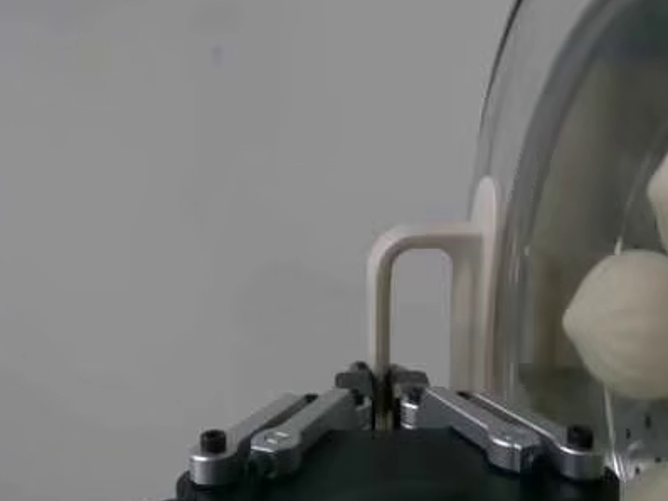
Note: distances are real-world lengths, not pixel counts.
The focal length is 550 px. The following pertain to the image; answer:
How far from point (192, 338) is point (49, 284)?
0.162 metres

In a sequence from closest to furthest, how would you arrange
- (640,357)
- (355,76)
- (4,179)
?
(640,357) < (355,76) < (4,179)

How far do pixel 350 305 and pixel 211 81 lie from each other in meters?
0.257

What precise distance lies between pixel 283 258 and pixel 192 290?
100 millimetres

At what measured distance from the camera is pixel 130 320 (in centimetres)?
58.4

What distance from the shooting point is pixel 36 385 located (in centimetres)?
60.6

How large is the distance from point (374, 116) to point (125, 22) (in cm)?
25.6

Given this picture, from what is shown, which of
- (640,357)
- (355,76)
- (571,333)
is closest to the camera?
(640,357)

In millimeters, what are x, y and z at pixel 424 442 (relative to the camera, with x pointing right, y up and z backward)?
(27, -57, -164)

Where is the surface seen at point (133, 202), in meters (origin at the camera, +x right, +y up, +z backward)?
(-0.201, 0.048, -0.561)

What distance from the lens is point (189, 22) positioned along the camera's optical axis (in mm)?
522

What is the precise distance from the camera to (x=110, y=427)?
1.989 ft

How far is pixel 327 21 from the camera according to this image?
0.514m

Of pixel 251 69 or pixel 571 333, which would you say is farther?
pixel 251 69

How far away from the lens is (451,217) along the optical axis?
1.786 feet

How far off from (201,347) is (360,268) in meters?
0.185

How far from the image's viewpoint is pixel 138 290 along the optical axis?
576 millimetres

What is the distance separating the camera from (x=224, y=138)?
0.536 metres

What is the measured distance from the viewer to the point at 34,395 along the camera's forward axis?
0.608 m

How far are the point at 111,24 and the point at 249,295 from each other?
0.294m

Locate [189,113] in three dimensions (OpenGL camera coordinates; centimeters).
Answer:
(-13.9, 13.2, -53.7)

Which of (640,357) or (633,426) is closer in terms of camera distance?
(640,357)

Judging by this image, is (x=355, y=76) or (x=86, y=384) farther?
(x=86, y=384)
